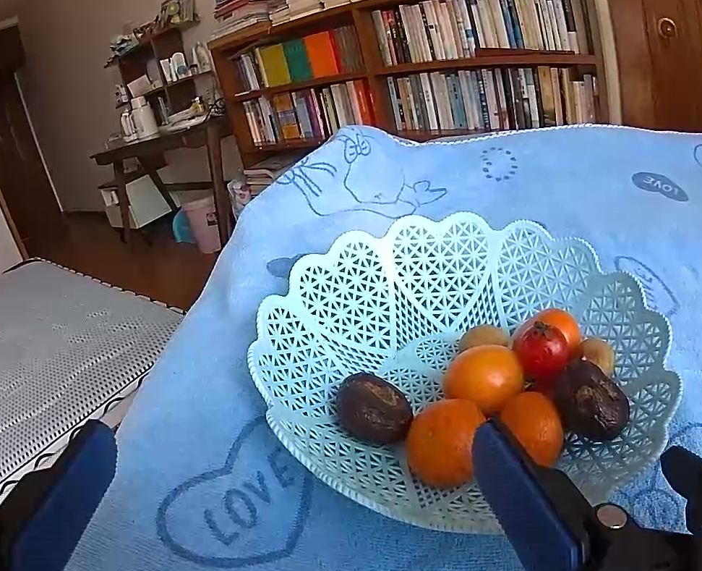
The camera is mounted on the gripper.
### nearer the camera? pixel (325, 260) or pixel (103, 308)
[A] pixel (103, 308)
[B] pixel (325, 260)
B

### nearer the camera? pixel (415, 546) or pixel (580, 341)
[A] pixel (580, 341)
[B] pixel (415, 546)
B

### nearer the camera? pixel (130, 535) or pixel (602, 45)
[A] pixel (602, 45)
[B] pixel (130, 535)
B

### Find the real distance, not the image one, between pixel (103, 308) and pixel (415, 546).
[A] 26.8 in
[B] 53.9 in
B

### Kindly provide the distance between pixel (138, 34) and pixel (130, 535).
[A] 236.0 in
[B] 112.7 in
B

